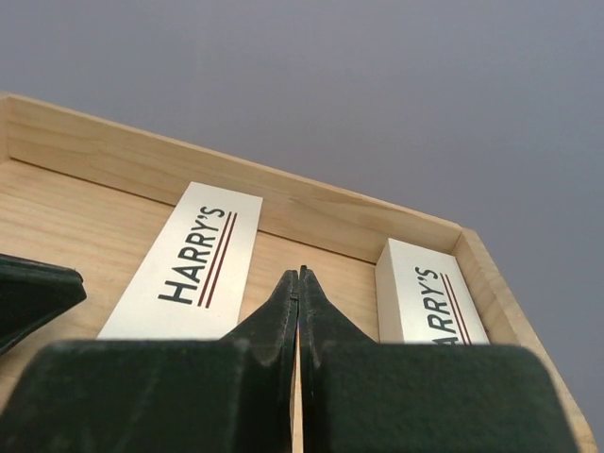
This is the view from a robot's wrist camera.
depth margin the spot at pixel (x=358, y=181) over the spot at pixel (x=23, y=173) (m) = 0.19
camera distance the spot at pixel (x=240, y=53) minus the spot at pixel (x=449, y=228) (m) = 0.14
distance from the spot at pixel (x=351, y=114) to the spot at pixel (x=273, y=79) (m) = 0.10
farthest of the spot at pixel (x=273, y=79) and the spot at pixel (x=315, y=216) = spot at pixel (x=273, y=79)
the spot at pixel (x=240, y=53) distance from the spot at pixel (x=449, y=228) (m) = 0.31
